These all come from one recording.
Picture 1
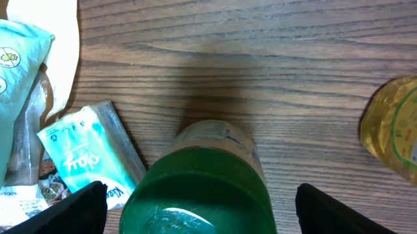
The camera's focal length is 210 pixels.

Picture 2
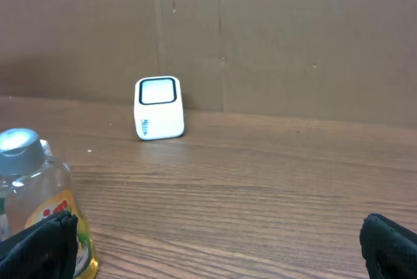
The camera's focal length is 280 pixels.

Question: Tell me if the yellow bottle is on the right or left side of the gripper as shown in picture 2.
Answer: left

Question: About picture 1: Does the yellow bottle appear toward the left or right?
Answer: right

